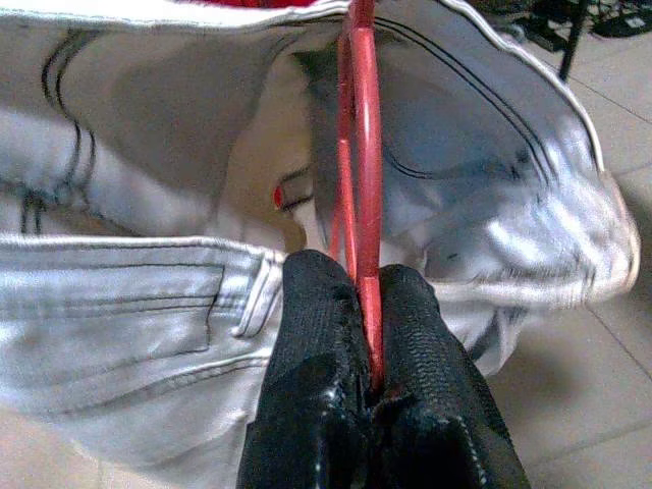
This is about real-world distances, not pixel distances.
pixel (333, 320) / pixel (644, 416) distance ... 92 cm.
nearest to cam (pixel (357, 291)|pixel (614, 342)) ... Pixel (357, 291).
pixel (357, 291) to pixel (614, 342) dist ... 94 cm.
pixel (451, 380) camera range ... 6 cm.
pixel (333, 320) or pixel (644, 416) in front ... Pixel (333, 320).
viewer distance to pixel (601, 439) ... 73 cm.
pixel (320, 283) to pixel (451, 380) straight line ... 3 cm.
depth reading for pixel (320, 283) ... 8 cm.
